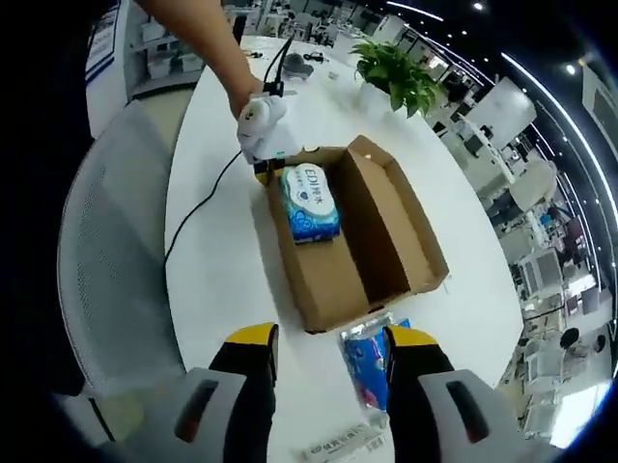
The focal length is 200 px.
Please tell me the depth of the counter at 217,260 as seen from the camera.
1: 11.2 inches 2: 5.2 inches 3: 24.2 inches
1
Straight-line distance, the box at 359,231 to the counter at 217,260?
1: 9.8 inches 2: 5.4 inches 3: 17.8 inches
1
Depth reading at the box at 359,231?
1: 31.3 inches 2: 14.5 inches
2
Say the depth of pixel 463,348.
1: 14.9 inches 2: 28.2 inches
1
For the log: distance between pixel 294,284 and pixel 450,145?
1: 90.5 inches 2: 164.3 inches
2
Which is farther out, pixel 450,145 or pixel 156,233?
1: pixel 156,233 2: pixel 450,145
2
